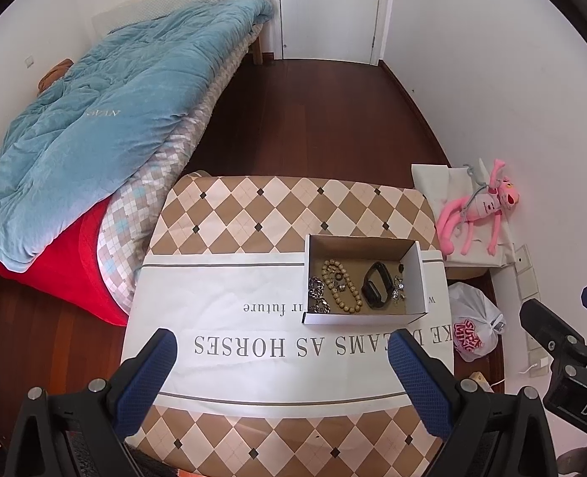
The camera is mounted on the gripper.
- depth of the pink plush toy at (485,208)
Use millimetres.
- About 723 mm
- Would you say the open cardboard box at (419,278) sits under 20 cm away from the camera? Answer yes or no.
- No
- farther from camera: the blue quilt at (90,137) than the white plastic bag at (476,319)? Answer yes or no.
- No
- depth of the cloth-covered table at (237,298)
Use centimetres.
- About 40.1 cm
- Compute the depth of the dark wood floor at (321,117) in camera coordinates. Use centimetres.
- About 139.6 cm
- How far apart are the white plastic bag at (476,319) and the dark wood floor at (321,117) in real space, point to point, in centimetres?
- About 129.0 cm
